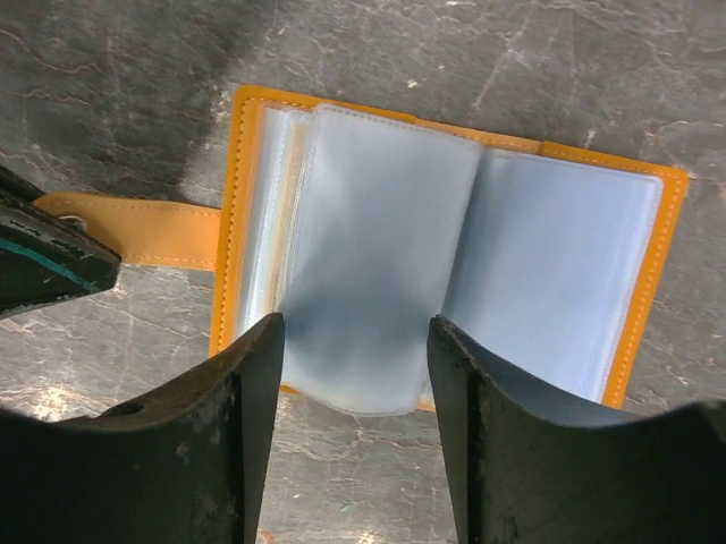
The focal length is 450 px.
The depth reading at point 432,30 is 14 centimeters.
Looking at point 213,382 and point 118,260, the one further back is point 118,260.
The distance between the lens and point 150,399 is 8 centimeters.
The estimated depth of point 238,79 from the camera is 14 centimeters.
